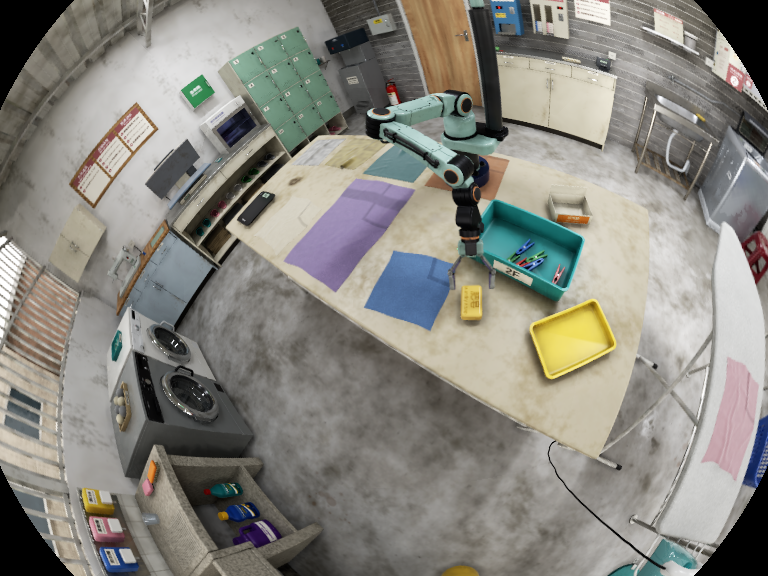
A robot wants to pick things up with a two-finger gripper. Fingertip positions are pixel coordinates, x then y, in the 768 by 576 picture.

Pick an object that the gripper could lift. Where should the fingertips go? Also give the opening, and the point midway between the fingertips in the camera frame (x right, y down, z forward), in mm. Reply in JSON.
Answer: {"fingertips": [[456, 305], [485, 304]], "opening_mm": 70, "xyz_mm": [213, 42, 599]}

